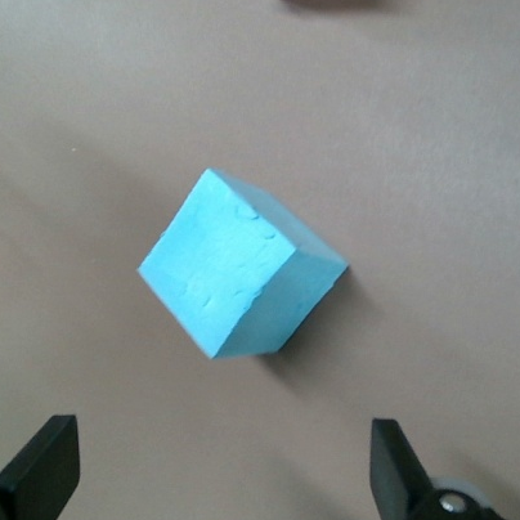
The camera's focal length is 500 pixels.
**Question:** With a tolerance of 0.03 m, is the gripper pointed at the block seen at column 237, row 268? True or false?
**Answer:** false

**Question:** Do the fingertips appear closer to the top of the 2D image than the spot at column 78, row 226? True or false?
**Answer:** False.

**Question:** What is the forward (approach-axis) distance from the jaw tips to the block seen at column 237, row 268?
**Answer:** About 5.5 cm, forward only.

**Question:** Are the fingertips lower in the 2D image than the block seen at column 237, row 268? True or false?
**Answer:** True.

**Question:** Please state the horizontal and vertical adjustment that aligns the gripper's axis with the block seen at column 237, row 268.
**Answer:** You'd move 0.1 cm to the right and 4.5 cm up.

